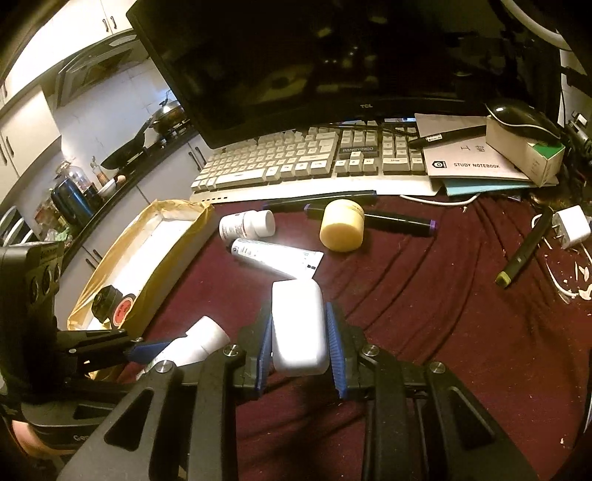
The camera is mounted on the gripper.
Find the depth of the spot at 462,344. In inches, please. About 4.7 in.
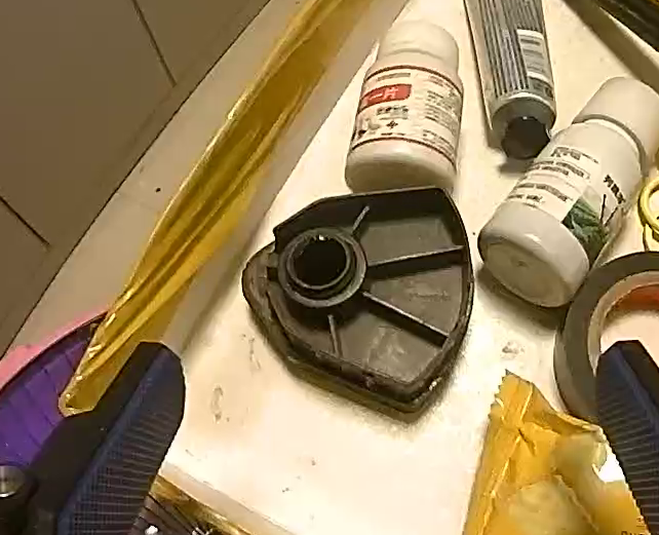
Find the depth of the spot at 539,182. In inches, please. About 6.8 in.
